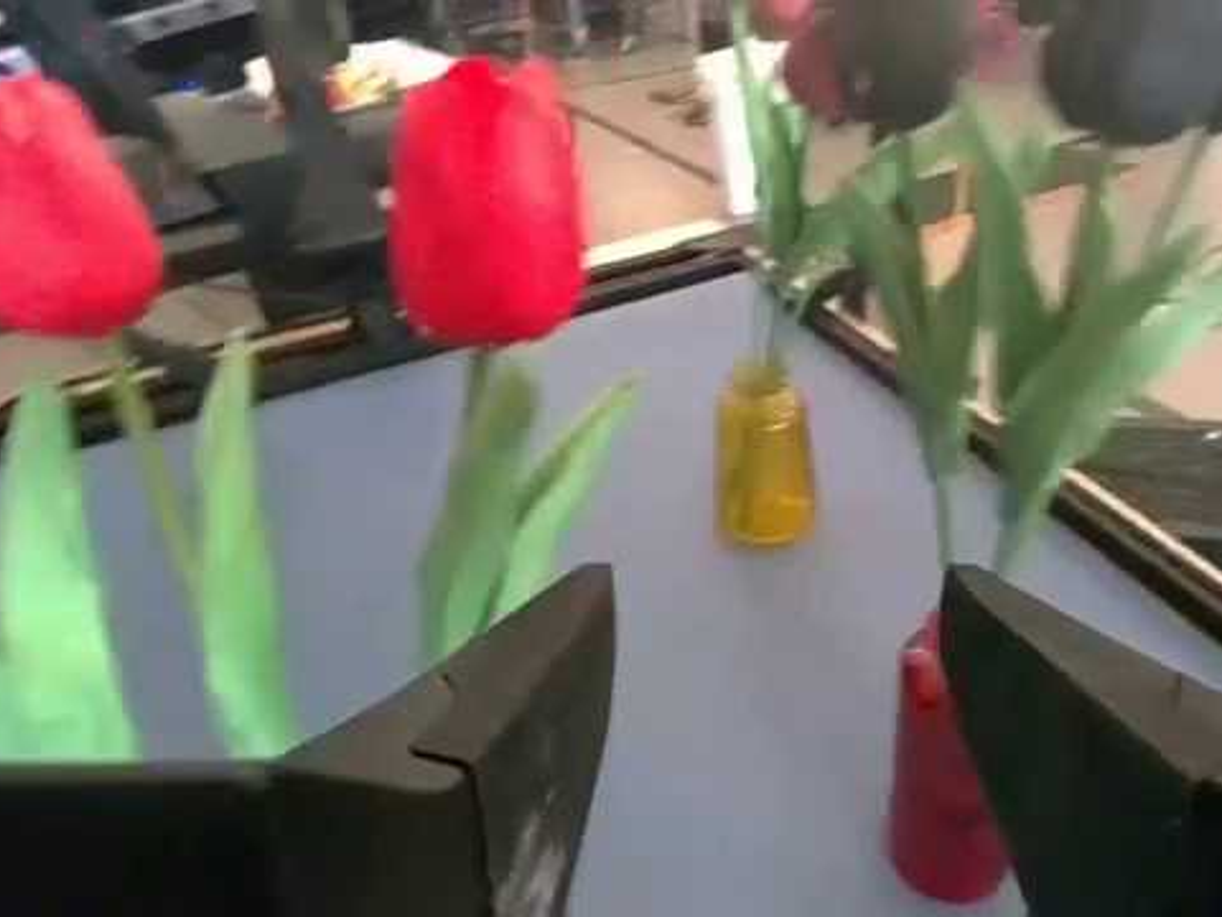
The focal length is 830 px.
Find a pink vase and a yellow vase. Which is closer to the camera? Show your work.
Pink vase: at (943, 844), depth ≈ 32.8 cm
Yellow vase: at (762, 434), depth ≈ 49.6 cm
Comparison: 32.8 < 49.6
Closer: pink vase
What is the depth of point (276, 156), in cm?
98.7
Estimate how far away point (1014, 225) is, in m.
0.21
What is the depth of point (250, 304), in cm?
100.9
